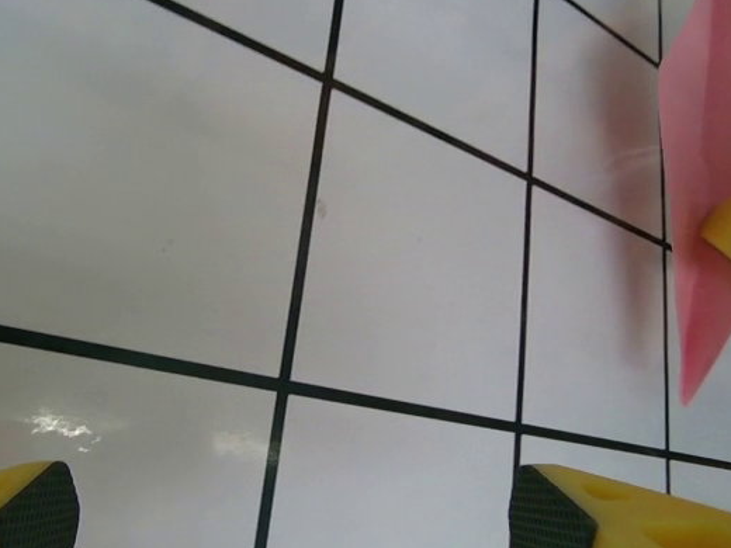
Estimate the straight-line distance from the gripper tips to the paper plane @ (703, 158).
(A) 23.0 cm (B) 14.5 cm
A
